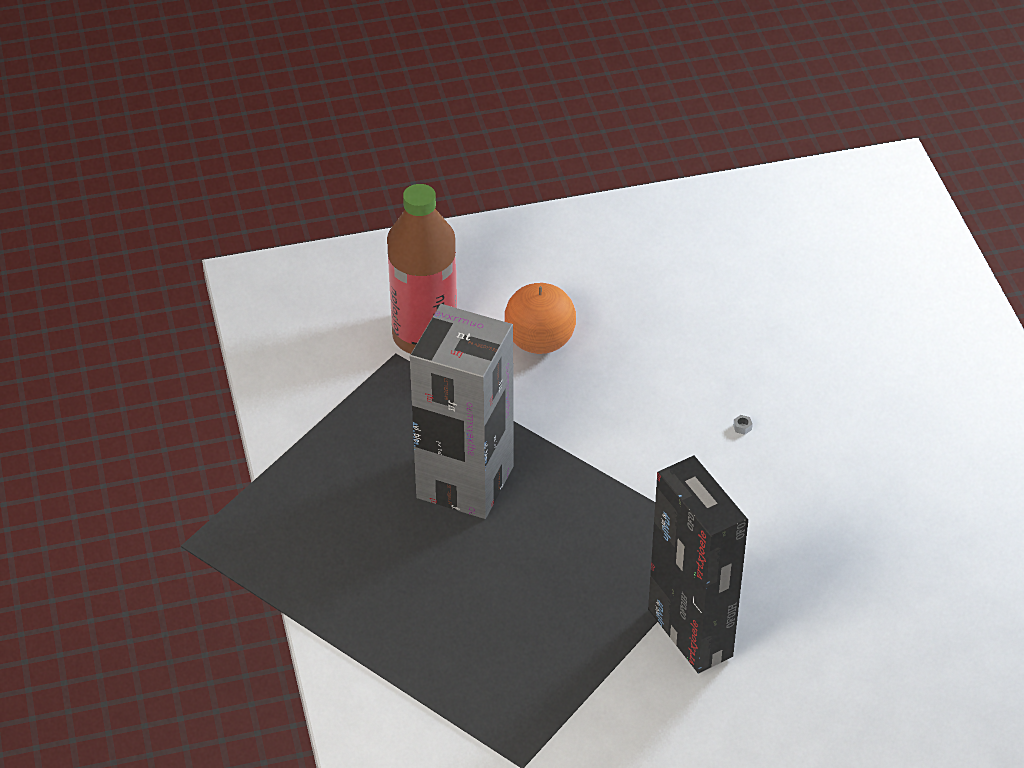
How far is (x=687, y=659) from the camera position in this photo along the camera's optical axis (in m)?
2.057

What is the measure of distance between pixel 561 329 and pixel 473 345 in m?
0.237

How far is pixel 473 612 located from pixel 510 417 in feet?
0.601

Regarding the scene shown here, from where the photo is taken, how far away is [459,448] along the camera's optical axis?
210.8cm

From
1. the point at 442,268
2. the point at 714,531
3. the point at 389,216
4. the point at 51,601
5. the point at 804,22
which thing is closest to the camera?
the point at 714,531

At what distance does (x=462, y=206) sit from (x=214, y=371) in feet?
1.580

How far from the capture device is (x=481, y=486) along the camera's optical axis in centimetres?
213.5

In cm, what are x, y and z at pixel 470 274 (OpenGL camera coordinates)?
(-4.2, 11.0, -238.8)

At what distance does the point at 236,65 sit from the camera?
3774 mm

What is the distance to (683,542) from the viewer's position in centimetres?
196.6

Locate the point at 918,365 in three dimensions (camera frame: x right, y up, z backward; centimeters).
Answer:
(39.5, 1.8, -230.1)

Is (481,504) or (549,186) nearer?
(481,504)

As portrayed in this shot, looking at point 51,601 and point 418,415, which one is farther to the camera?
point 51,601

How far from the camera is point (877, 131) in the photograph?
366.4 cm

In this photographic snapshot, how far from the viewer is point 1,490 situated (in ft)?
10.404

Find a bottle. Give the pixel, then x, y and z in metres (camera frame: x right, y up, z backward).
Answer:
(419, 266), at (-0.087, 0.110, -2.221)

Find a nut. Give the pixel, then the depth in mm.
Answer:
(745,421), 2246 mm

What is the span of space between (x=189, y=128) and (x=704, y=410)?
162.2 cm

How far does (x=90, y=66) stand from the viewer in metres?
3.773
